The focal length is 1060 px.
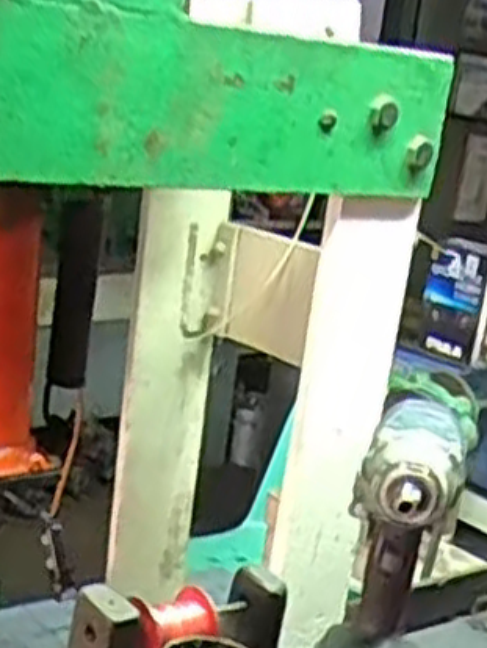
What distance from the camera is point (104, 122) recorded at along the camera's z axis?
2.582ft

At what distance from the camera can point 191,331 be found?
1.293 meters

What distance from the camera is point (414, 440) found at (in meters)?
0.660

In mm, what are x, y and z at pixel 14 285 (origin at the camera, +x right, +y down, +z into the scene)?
(-196, -33, 905)

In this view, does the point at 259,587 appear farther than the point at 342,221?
No

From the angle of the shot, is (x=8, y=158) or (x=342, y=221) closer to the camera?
(x=8, y=158)

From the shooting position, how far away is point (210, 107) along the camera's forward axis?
0.846 metres

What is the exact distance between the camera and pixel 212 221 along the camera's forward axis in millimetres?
1254

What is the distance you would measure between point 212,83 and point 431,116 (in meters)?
0.257

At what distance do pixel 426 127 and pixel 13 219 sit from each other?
0.388 m

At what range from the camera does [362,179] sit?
3.172 ft

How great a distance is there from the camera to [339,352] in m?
1.076

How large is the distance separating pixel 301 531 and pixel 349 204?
0.353 meters

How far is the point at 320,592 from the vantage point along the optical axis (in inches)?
44.37

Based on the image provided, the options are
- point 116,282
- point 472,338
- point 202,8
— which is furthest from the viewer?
point 472,338

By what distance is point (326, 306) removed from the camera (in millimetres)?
1060

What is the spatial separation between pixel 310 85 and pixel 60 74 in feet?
0.781

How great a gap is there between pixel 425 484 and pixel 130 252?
66.9 cm

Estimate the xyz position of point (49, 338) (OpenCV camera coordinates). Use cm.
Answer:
(-19.1, 1.4, 103.7)

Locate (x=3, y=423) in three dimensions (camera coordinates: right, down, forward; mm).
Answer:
(-216, 89, 937)

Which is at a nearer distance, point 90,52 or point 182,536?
point 90,52

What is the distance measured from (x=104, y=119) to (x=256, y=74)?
0.472 ft

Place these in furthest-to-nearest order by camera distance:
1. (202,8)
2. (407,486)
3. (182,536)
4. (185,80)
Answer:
(182,536) → (202,8) → (185,80) → (407,486)
